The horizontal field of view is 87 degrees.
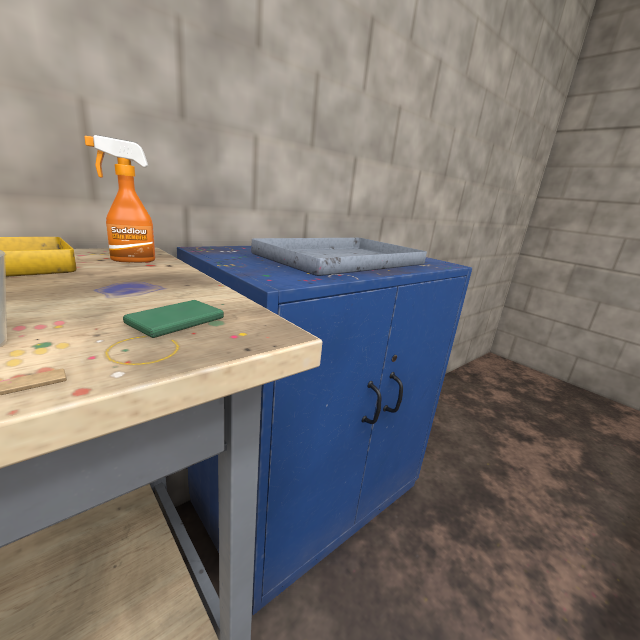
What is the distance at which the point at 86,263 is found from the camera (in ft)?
2.093

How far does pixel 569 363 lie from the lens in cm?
234.6

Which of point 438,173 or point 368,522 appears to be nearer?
point 368,522

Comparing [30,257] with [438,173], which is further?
[438,173]

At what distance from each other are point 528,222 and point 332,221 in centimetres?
189.5

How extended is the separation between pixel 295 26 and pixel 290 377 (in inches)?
36.76

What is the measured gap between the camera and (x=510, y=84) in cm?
167.0

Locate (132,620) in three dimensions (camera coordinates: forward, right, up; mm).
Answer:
(662, -370, -592)

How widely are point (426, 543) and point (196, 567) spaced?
76.1cm

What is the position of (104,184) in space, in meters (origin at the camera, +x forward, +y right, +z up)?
(0.748, -0.480, 0.302)

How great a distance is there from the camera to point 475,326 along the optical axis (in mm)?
2385

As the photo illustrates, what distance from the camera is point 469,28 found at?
1.347m

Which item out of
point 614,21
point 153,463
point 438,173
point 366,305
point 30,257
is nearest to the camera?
point 153,463

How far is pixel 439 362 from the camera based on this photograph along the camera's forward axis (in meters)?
1.120

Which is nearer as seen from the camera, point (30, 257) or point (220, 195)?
point (30, 257)

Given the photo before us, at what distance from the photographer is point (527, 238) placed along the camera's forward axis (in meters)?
2.422

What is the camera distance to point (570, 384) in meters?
2.350

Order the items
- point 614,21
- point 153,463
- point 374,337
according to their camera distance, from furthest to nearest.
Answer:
1. point 614,21
2. point 374,337
3. point 153,463

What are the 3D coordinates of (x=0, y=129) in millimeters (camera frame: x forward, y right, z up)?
(621, -590, 352)

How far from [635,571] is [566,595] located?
0.312 meters

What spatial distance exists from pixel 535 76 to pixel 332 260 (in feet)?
6.384

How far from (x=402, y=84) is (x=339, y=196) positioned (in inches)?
18.59

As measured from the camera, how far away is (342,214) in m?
1.232
